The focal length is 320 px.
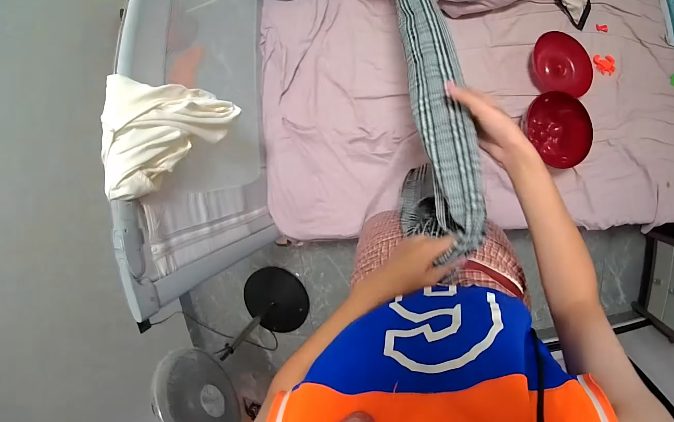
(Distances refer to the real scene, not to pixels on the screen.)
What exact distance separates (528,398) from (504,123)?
0.309 meters

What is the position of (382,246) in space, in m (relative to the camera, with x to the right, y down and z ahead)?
(0.087, 0.069, 0.617)

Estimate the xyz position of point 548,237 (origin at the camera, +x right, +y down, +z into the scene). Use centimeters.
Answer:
(26.6, 3.2, 34.2)

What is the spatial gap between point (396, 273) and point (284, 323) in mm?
1299

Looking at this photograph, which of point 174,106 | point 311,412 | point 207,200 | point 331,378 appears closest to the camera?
point 311,412

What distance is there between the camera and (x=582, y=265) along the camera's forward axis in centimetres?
30.7

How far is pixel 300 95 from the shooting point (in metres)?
0.914

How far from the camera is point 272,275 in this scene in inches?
61.34

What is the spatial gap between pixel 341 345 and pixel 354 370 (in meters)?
0.044

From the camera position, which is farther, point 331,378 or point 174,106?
point 174,106

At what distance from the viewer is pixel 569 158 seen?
726mm

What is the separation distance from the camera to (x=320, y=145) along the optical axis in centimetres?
91.6

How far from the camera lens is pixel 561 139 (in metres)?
0.724

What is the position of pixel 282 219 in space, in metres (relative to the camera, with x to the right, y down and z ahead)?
(-0.167, 0.024, 0.964)

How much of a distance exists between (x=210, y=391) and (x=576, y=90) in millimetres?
1400

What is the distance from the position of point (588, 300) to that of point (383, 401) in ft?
0.906

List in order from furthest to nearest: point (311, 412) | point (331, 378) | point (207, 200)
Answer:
1. point (207, 200)
2. point (331, 378)
3. point (311, 412)

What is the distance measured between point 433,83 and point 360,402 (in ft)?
1.343

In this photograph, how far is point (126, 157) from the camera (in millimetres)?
411

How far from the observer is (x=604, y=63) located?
0.683m

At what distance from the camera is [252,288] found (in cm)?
163.1

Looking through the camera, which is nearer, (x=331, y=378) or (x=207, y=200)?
(x=331, y=378)
